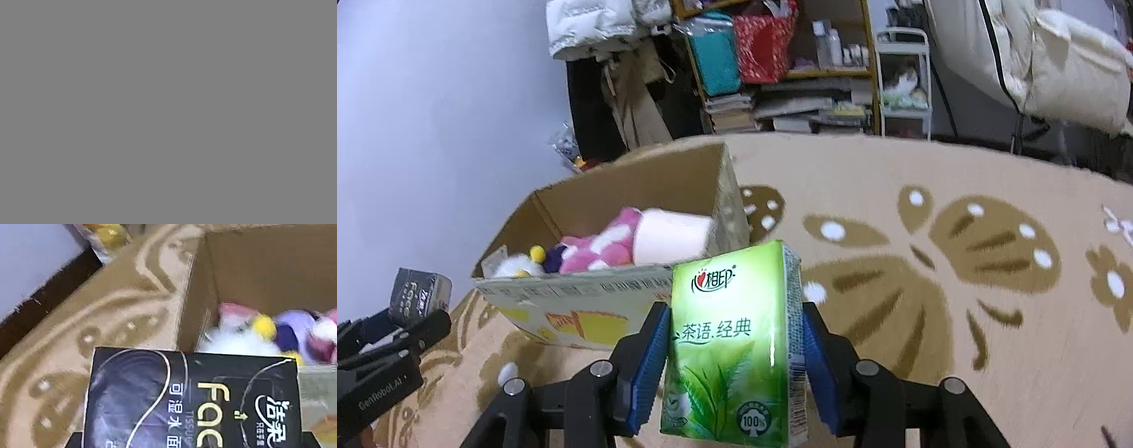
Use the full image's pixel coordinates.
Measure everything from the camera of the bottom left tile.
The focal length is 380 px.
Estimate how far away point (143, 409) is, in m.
0.102
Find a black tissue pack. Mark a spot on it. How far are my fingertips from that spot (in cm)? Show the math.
Where the fingertips would meet: pixel (192, 440), depth: about 13.1 cm
Black tissue pack: pixel (193, 429), depth: about 10.0 cm
Forward = object depth - fingertip depth = 10.0 - 13.1 = -3.1 cm
Right of the fingertips: about 0.0 cm
Down from the fingertips: about -1.1 cm
Total distance = sqrt(forward^2 + right^2 + down^2) = sqrt((-3.1)^2 + 0.0^2 + (-1.1)^2) = 3.3 cm
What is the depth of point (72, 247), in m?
1.328
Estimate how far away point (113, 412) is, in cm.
10.0
